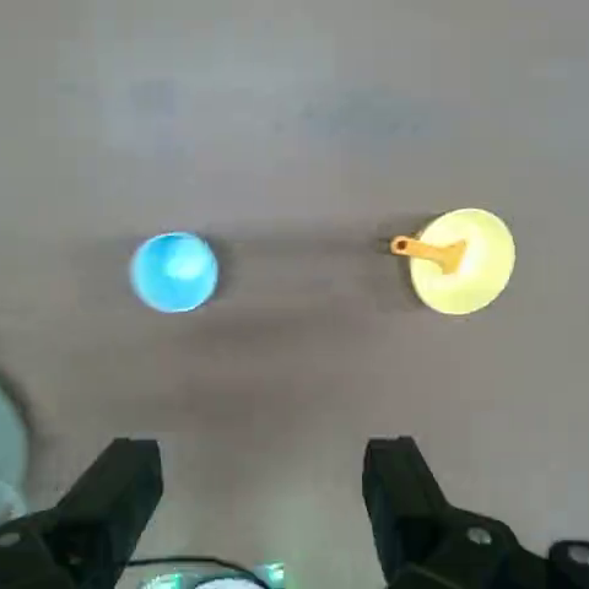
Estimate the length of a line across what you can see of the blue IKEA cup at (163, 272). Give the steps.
Real size ~ 8.5 cm
Edge pixels: (129, 272), (219, 272)
Apparent size = 219 - 129 = 90 px
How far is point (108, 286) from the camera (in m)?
0.52
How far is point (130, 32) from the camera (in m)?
0.46
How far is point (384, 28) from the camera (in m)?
0.48
